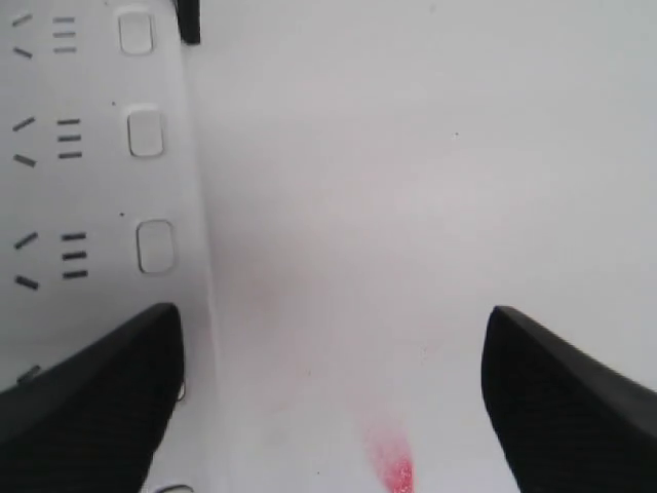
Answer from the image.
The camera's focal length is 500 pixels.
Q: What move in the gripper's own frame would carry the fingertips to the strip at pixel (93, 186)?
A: 8.0 centimetres to the left; 2.5 centimetres up; 6.7 centimetres forward
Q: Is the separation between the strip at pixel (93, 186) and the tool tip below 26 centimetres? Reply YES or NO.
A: YES
